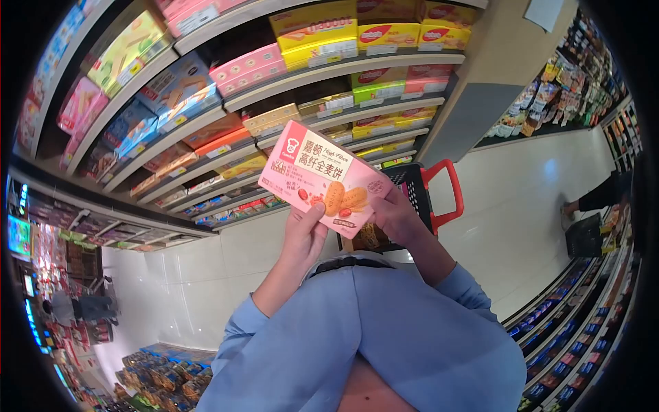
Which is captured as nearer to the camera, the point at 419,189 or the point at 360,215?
the point at 360,215

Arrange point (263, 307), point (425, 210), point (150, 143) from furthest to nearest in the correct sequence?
1. point (425, 210)
2. point (150, 143)
3. point (263, 307)

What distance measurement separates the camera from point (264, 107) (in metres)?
0.65

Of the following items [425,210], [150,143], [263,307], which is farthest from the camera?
[425,210]

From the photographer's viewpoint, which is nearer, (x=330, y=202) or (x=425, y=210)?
(x=330, y=202)

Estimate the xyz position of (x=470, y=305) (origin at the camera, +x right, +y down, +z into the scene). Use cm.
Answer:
(27.8, 20.3, 30.5)

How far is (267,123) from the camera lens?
0.69 meters

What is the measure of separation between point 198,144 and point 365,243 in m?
0.94

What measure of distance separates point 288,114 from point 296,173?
437 mm

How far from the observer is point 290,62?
458 millimetres

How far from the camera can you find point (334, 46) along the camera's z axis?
43.6 centimetres

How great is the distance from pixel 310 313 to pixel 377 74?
2.299ft

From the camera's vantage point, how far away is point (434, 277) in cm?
33.6

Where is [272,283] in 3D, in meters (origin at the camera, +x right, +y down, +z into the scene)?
(-0.102, 0.150, 0.357)

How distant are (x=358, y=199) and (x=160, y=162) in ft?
2.79

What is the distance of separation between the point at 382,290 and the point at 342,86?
715 mm

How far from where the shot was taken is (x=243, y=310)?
35.9 cm

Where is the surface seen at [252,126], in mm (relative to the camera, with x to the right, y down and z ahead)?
(-273, -273, 685)

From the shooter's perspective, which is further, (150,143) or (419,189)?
(419,189)

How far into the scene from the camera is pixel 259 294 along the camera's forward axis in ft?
1.19

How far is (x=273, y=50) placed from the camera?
0.41 metres

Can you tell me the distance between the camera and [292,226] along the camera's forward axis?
0.36m

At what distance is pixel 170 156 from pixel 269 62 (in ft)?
1.86
